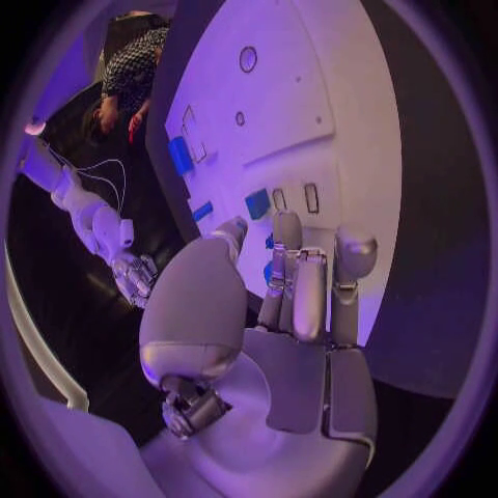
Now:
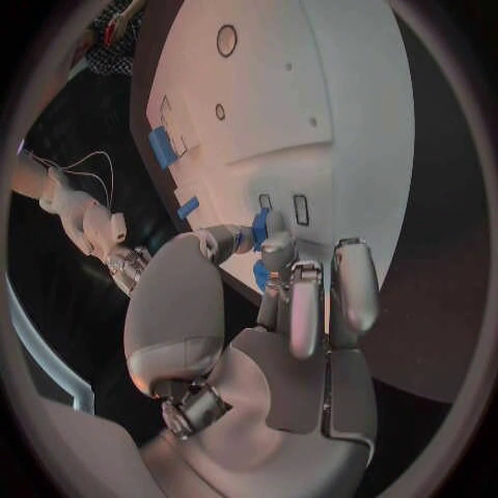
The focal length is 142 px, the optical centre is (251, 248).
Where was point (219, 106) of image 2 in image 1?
[239, 113]
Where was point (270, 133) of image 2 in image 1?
[283, 133]
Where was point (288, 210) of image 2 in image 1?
[300, 201]
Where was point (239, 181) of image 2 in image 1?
[254, 180]
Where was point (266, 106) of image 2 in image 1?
[280, 111]
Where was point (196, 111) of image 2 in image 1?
[217, 119]
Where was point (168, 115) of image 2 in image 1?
[189, 124]
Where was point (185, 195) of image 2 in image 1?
[198, 201]
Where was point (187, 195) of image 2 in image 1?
[201, 201]
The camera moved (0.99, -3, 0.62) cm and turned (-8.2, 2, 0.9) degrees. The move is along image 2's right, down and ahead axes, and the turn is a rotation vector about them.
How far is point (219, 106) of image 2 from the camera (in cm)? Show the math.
Same point in image 1: (239, 113)
Lens distortion: too large to triangulate
Estimated depth ≈ 10.2 cm
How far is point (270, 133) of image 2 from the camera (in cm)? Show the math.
Same point in image 1: (283, 133)
Lens distortion: too large to triangulate
Estimated depth ≈ 9.0 cm
